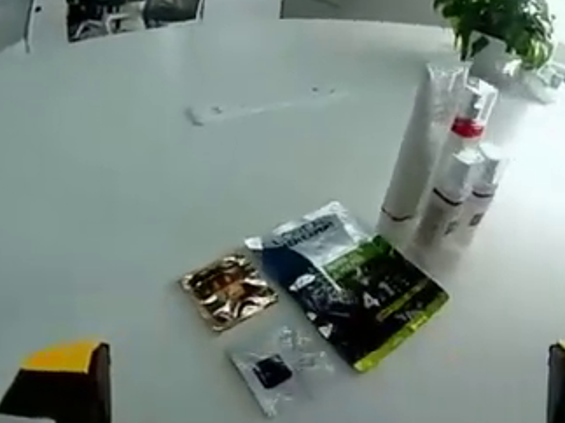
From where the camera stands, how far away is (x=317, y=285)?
0.31 metres

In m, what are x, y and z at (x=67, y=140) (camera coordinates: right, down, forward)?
(-0.306, -0.091, 0.449)

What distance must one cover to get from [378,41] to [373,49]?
12.7 cm

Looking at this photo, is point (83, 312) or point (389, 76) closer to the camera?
point (83, 312)

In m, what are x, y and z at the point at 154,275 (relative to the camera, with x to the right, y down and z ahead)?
(-0.111, 0.056, 0.304)

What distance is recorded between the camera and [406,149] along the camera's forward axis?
29.5 cm

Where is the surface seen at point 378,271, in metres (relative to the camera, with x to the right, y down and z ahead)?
(0.086, 0.055, 0.323)

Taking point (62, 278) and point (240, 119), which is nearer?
point (62, 278)

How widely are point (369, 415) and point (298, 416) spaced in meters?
0.05

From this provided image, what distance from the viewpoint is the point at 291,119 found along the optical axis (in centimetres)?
53.9

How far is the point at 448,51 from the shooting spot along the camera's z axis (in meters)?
1.11

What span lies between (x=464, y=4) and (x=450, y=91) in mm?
838

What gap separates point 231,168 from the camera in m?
0.43

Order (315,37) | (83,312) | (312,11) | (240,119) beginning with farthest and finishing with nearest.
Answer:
(312,11) → (315,37) → (240,119) → (83,312)

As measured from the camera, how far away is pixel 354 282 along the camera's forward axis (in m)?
0.31

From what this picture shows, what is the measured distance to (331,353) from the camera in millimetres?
262

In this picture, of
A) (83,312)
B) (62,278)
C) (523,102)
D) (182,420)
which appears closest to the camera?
(182,420)

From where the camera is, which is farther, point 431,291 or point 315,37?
point 315,37

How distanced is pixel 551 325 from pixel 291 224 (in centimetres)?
28.4

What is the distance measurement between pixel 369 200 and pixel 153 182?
0.25m

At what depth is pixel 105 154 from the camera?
433 millimetres

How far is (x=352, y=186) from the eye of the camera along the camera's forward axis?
42.7 cm

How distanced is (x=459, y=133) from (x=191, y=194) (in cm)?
27.7
